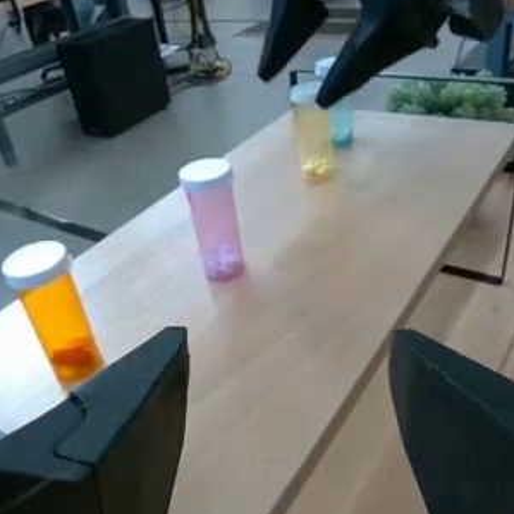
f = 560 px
Would pulling the yellow bottle at (308,116) toward the orange medicine bottle at (36,265) mean dragging it to the left in the image?

yes

To shift a digital zoom from framing the orange medicine bottle at (36,265) to framing the pink bottle at (205,176), which horizontal direction must the view pan in the image, left or right?

right

If the robot grabbed the pink bottle at (205,176) when it meant to grab the yellow bottle at (308,116), did it err to the right or left?

left

Suppose the image is mirrored top-to-bottom; is the pink bottle at (205,176) then positioned higher in it than the orange medicine bottle at (36,265)?

no

Using top-left origin pixel coordinates, which of the orange medicine bottle at (36,265) or the pink bottle at (205,176) has the maximum vertical coordinate?

the orange medicine bottle

